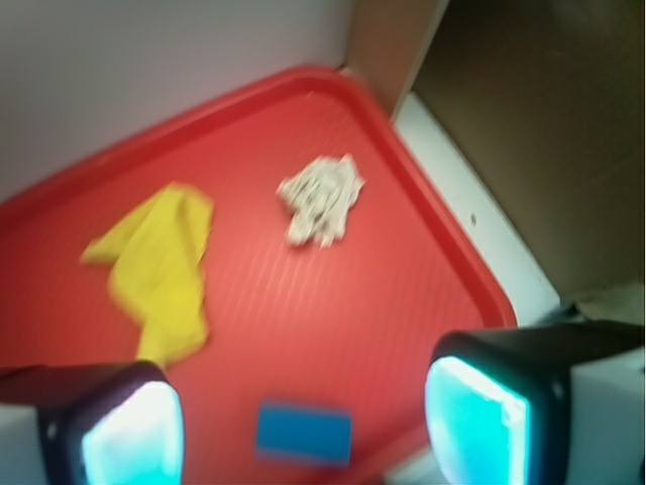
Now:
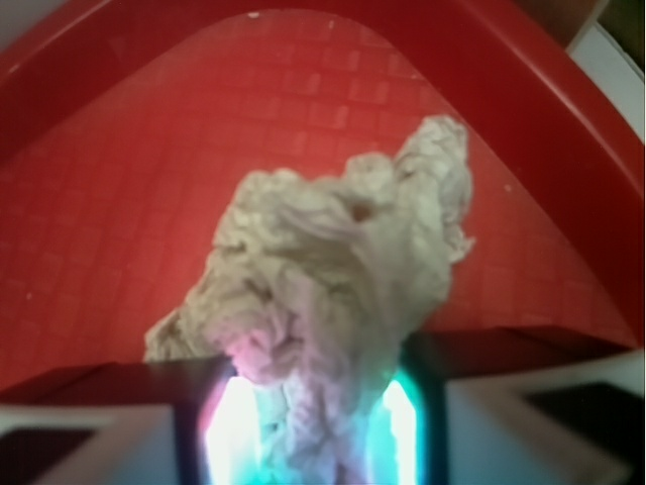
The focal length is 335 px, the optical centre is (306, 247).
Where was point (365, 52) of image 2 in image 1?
[341, 113]
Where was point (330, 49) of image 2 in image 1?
[331, 111]
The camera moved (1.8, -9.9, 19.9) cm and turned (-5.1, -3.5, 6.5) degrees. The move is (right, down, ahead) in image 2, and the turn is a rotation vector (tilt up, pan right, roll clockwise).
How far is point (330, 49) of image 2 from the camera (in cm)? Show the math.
Same point in image 1: (331, 111)
Lens distortion: small
Corrected for the turn = (331, 111) rotated by (5.1, 3.5, -6.5) degrees = (335, 71)
Shift in y = 71 - 49 = 22 px
Pixels from centre = 71 - 247 = -176 px
Depth = (focal length × move down - pixels from centre × move ahead) / shift = (335 × (-9.9) - (-176) × 19.9) / 22 = (-3316.5 - (-3502.4)) / 22 = 185.9 / 22 = 8.5 cm
